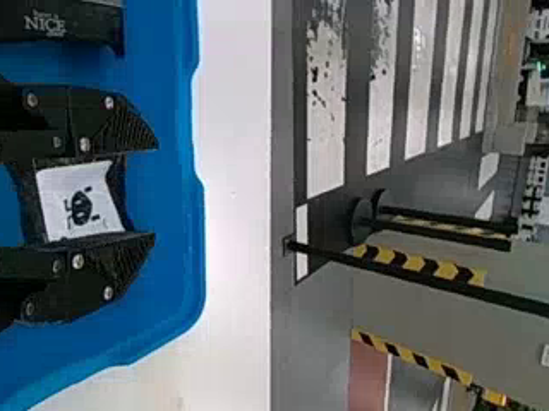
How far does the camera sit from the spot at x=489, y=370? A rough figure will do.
~215 cm
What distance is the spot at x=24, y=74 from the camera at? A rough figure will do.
~25 cm
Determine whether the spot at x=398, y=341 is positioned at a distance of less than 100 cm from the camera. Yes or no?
no
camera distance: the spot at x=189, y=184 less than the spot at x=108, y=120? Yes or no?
no
